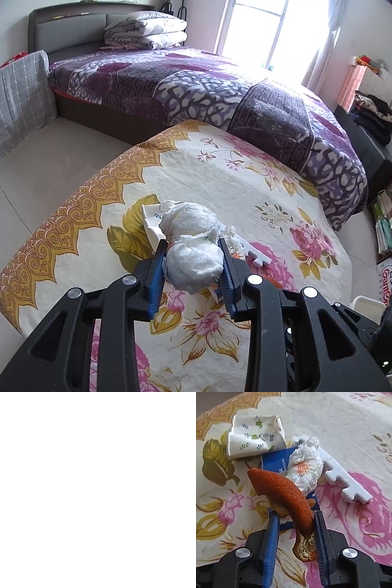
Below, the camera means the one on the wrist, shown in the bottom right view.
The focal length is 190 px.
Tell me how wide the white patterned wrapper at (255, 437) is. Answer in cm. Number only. 7.7
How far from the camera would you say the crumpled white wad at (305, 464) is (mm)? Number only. 204
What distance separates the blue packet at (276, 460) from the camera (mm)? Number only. 245
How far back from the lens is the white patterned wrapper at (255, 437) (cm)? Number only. 26.0
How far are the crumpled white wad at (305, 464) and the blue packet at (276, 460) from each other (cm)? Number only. 5.5
